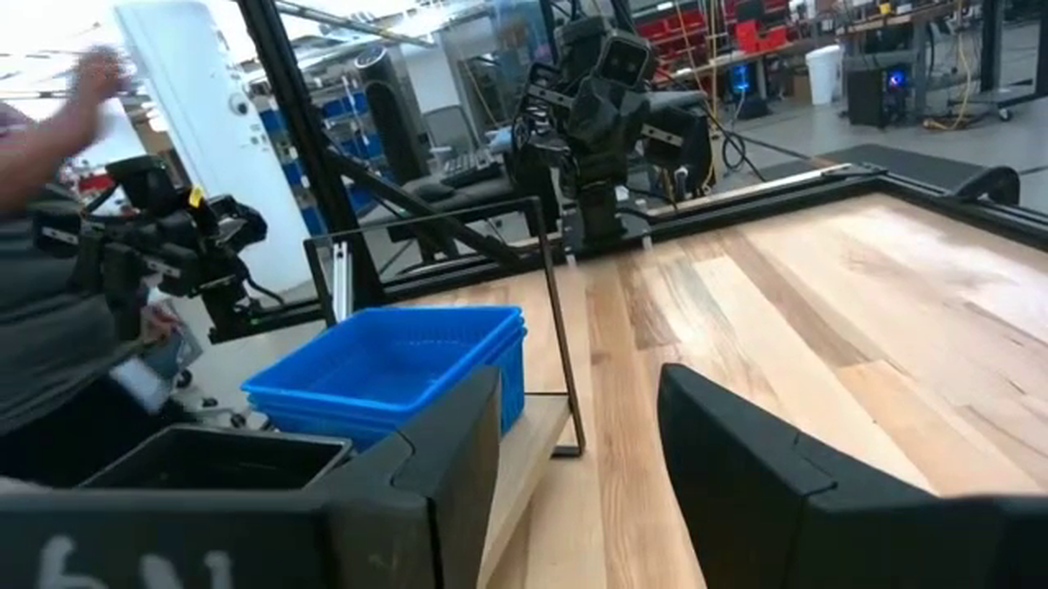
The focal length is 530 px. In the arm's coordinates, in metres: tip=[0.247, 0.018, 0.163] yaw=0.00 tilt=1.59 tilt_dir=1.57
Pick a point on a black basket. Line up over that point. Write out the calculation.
Black basket: at (194, 457)
Spot straight below the gripper: below the picture
Gap right in the picture ≈ -0.234 m
Gap up in the picture ≈ 0.162 m
Picture right, in the arm's axes = (cos(yaw), sin(yaw)) = (cos(0.00), sin(0.00)) = (1.000, 0.000)
Picture up, in the arm's axes = (-sin(yaw), cos(yaw)) = (0.000, 1.000)
Move = gap right × picture right + gap up × picture up = -0.234 × (1.000, 0.000) + 0.162 × (0.000, 1.000) = (-0.234, 0.162) m
Goal = tip + move = (0.247, 0.018) + (-0.234, 0.162) = (0.013, 0.180) m
Length of the move = √((-0.234)² + 0.162²) = 0.285 m
Lined up already (within 0.02 m)? 0.285 ≥ 0.02, so no
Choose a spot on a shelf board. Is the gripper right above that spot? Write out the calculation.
Shelf board: at (526, 450)
Spot straight below the gripper: below the picture
Gap right in the picture ≈ -0.048 m
Gap up in the picture ≈ 0.182 m
Picture right, in the arm's axes = (cos(yaw), sin(yaw)) = (cos(0.00), sin(0.00)) = (1.000, 0.000)
Picture up, in the arm's axes = (-sin(yaw), cos(yaw)) = (0.000, 1.000)
Move = gap right × picture right + gap up × picture up = -0.048 × (1.000, 0.000) + 0.182 × (0.000, 1.000) = (-0.048, 0.182) m
Goal = tip + move = (0.247, 0.018) + (-0.048, 0.182) = (0.199, 0.200) m
Length of the move = √((-0.048)² + 0.182²) = 0.188 m
Lined up (within 0.02 m)? 0.188 ≥ 0.02, so no
